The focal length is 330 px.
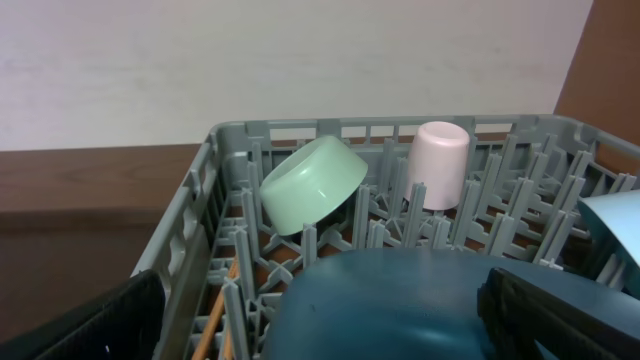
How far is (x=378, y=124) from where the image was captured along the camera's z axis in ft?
1.46

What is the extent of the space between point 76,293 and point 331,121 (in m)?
0.34

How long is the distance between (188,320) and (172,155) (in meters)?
0.38

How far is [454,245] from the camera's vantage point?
342mm

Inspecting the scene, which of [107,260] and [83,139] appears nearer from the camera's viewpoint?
[107,260]

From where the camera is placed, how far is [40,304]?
11.40 inches

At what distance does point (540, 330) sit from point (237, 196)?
35.8 cm

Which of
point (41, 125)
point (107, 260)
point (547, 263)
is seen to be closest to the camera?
point (547, 263)

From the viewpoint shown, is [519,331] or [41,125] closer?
[519,331]

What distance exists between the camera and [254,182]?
13.48 inches

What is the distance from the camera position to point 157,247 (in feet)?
0.66

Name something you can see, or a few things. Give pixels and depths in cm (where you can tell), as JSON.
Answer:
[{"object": "plate", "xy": [401, 299]}, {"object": "pink cup", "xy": [439, 164], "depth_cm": 33.5}, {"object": "mint bowl", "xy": [312, 185], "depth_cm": 27.8}]

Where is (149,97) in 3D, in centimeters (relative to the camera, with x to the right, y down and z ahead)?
(-29.0, -14.0, 55.9)

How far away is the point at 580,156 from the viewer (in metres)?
0.39

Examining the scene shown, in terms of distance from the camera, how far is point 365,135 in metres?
0.45

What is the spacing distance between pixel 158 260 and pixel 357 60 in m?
0.47

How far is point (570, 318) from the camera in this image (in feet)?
0.22

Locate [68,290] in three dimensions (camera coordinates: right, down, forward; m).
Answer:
(-0.235, 0.106, 0.303)
